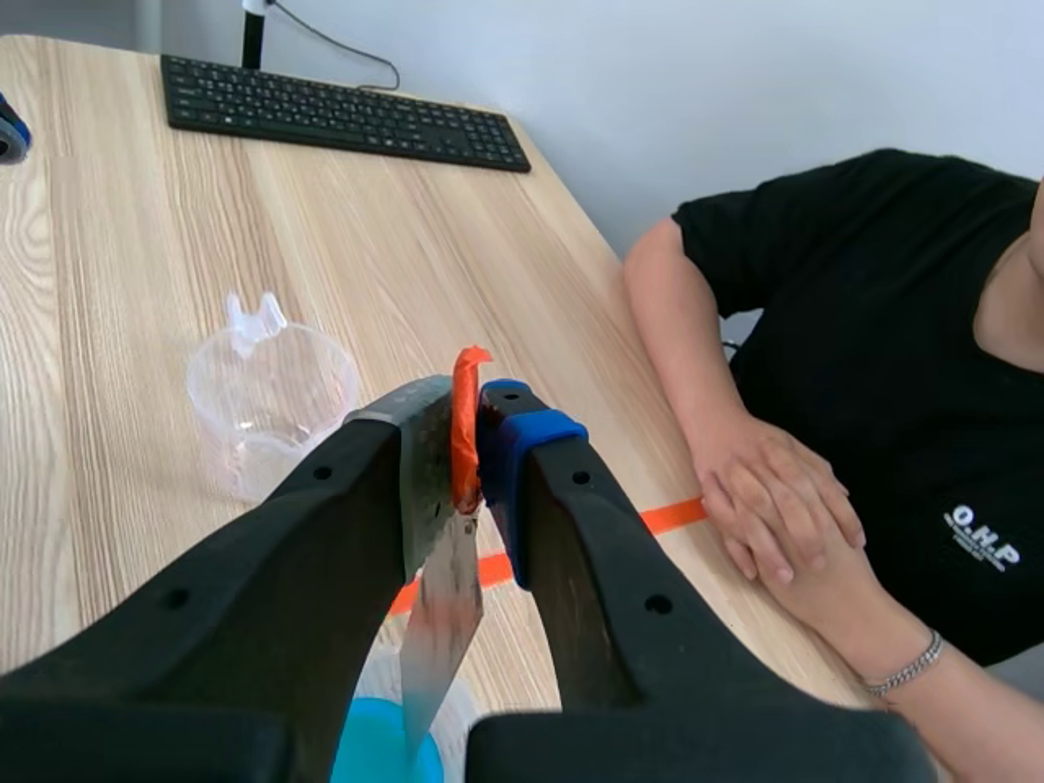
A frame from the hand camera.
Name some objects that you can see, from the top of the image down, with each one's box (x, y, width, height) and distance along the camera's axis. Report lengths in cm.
black keyboard: [161, 55, 371, 118], 65.1 cm
clear plastic cup: [186, 292, 173, 209], 43.2 cm
orange tape strip: [390, 499, 316, 116], 43.9 cm
silver chain bracelet: [863, 630, 80, 68], 46.5 cm
clear plastic cup: [331, 644, 147, 139], 32.1 cm
blue round object: [331, 698, 113, 85], 32.0 cm

